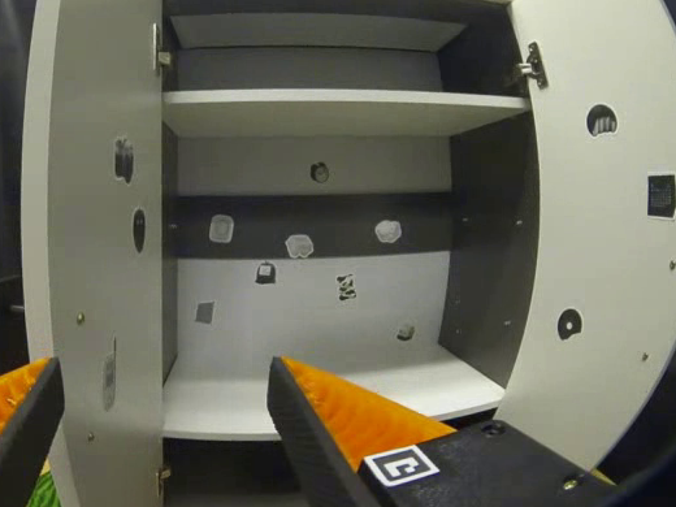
> Where along the depth axis is the surface at column 472, row 190, counting from the camera? A rough figure will do.
64 cm
> Guess how far the surface at column 354, row 442 is from the lens. A rough figure will do.
10 cm
> Depth reading at the surface at column 471, row 278? A rough figure will do.
66 cm
